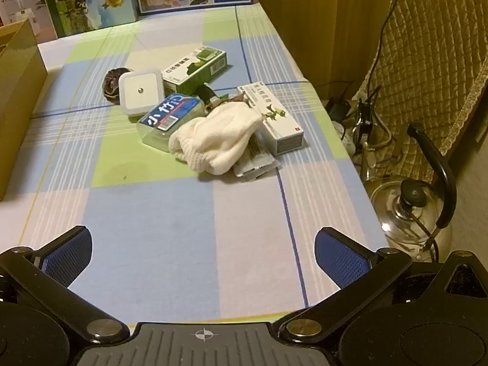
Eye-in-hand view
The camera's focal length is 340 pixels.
Whats the length of the white cloth seen at (218,140)
9.4 cm
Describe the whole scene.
A black two-fingered gripper faces a table covered with a checked pastel cloth. A cluster of small boxes, a container and a crumpled white cloth sits towards the back of the table. A metal kettle with a black handle stands off to the right, near some cables.
Which of the two, the blue label seen at (170,118) or the green-and-white carton seen at (198,65), is further from the camera?
The green-and-white carton
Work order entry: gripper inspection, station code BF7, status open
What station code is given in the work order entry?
The station code is BF7.
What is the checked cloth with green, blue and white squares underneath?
The pile of small items
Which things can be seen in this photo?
There are small green and white boxes, a crumpled white cloth, a clear container with a blue label, a square white item, a dark round item, a kettle and a black gripper.
